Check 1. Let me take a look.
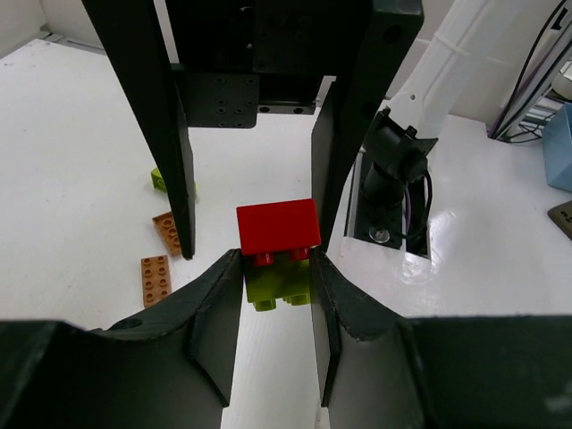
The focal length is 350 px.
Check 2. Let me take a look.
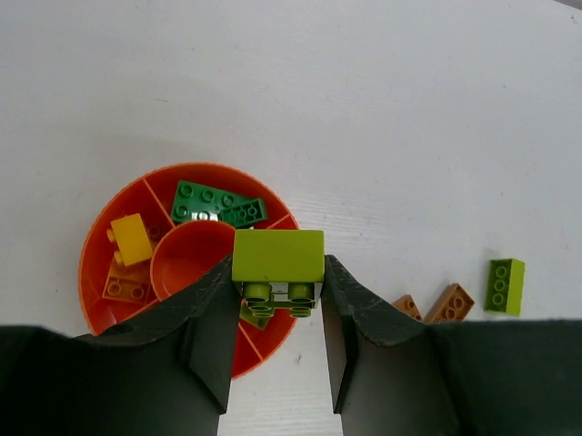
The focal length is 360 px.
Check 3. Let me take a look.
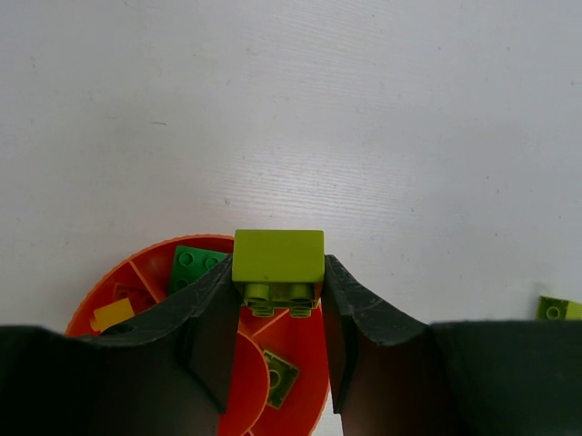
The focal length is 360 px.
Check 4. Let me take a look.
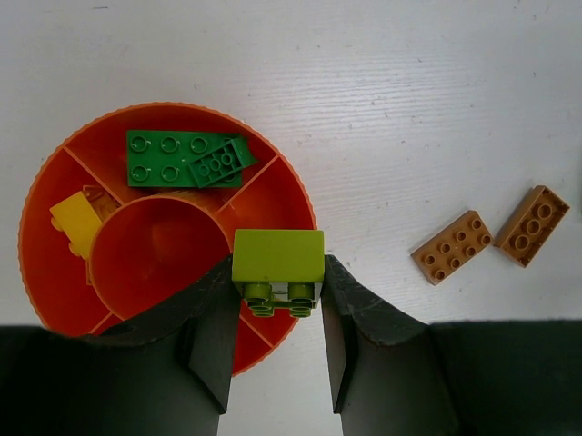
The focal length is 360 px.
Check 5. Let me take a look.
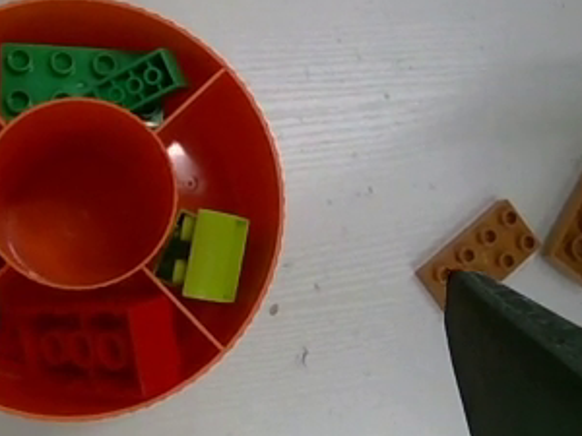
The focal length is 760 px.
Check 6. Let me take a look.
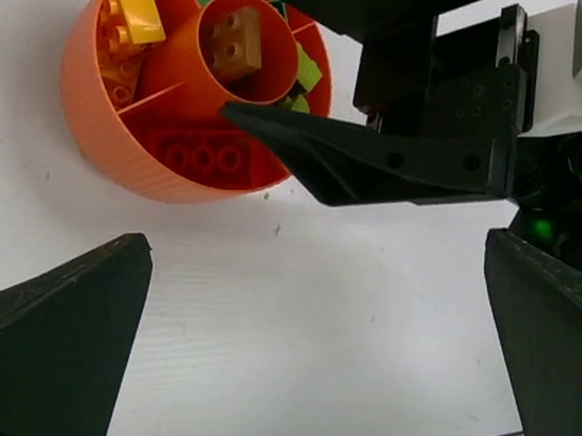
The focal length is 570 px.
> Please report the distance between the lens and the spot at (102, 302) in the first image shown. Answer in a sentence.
The distance between the camera and the spot at (102, 302) in the first image shown comes out to 16 inches.
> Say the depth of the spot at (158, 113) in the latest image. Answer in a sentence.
The estimated depth of the spot at (158, 113) in the latest image from the camera is 13 inches.
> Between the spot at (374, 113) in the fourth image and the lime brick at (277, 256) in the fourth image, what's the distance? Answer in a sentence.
A string stretched from the spot at (374, 113) in the fourth image to the lime brick at (277, 256) in the fourth image would measure 8 inches.
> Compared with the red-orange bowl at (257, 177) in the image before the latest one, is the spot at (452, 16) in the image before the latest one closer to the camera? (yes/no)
no
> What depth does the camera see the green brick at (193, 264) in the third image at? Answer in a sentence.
The range from the camera to the green brick at (193, 264) in the third image is 9 inches.
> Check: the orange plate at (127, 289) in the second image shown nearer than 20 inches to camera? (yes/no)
yes
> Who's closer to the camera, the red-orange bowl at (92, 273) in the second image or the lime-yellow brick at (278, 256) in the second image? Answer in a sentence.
Between the red-orange bowl at (92, 273) in the second image and the lime-yellow brick at (278, 256) in the second image, the lens is nearest to the lime-yellow brick.
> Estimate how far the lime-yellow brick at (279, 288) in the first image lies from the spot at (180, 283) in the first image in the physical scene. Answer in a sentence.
The 3D distance between the spot at (180, 283) in the first image and the lime-yellow brick at (279, 288) in the first image comes to 12 inches.
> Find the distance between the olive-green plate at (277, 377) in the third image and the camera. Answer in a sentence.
The depth of the olive-green plate at (277, 377) in the third image is 10 inches.
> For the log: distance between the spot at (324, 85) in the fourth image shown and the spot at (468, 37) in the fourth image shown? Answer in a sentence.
The straight-line distance between the spot at (324, 85) in the fourth image shown and the spot at (468, 37) in the fourth image shown is 5 inches.
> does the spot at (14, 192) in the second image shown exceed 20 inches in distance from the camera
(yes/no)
no
